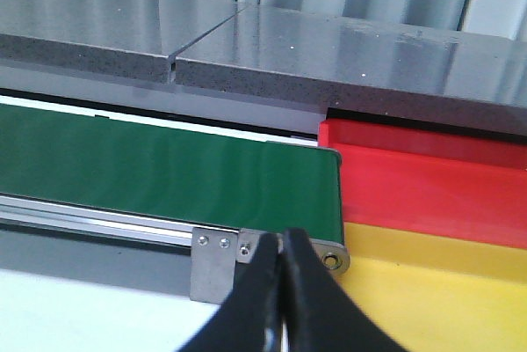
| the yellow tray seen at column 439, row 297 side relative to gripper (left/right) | right |
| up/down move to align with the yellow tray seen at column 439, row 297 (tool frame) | down by 18 cm |
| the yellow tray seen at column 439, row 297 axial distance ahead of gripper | 20 cm |
